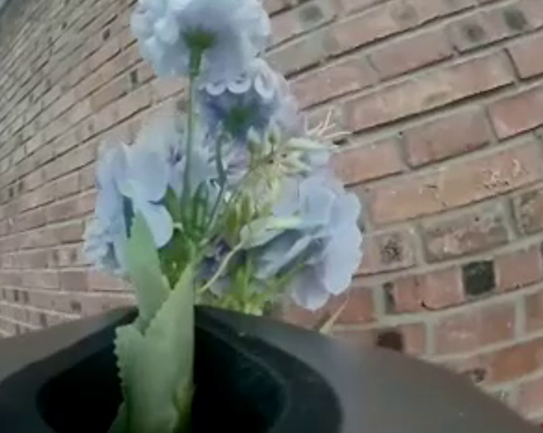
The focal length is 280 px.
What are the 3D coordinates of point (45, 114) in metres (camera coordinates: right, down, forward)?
(-0.621, -0.282, 0.580)

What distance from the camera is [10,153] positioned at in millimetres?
653

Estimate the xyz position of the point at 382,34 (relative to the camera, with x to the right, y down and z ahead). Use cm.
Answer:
(16.8, -23.8, 35.3)

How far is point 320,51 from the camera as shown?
1.242 ft

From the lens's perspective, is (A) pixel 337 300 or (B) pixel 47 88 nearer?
(A) pixel 337 300

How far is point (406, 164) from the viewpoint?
14.11 inches

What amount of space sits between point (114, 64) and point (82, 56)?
15.1 centimetres

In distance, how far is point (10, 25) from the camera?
0.704 m

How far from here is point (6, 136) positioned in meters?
0.665

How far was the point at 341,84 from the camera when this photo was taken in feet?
1.228

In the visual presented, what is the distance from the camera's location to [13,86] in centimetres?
65.8

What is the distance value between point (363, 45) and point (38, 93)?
2.856 feet

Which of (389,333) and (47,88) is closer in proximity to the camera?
(389,333)

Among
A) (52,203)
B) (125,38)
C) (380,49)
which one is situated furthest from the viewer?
(52,203)

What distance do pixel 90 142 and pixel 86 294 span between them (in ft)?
1.156

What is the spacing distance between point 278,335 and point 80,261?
611 mm

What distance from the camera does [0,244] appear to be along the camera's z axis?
0.670 metres

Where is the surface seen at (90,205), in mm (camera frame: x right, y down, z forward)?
(-384, -15, 520)

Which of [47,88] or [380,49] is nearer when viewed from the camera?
[380,49]

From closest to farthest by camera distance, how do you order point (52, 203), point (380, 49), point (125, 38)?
point (380, 49), point (125, 38), point (52, 203)

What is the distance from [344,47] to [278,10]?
0.421ft

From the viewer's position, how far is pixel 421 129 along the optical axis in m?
0.350
